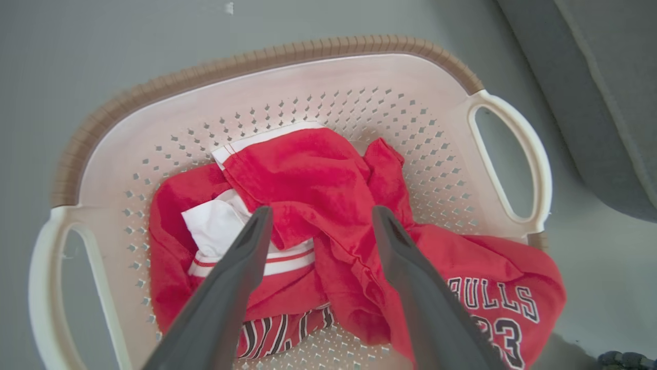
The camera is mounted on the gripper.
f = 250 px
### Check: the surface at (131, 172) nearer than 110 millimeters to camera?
no

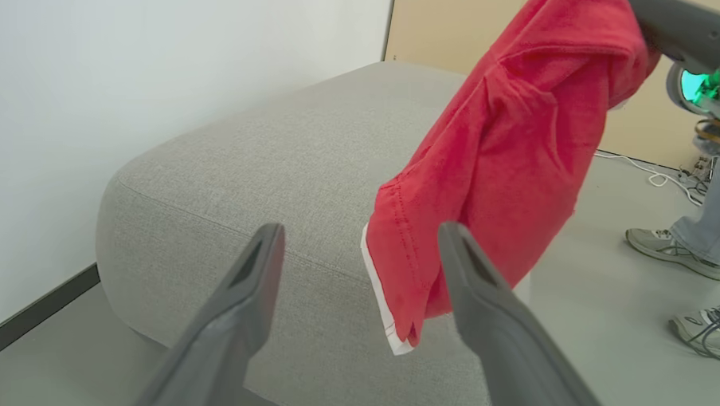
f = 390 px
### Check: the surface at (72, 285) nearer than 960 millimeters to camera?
yes

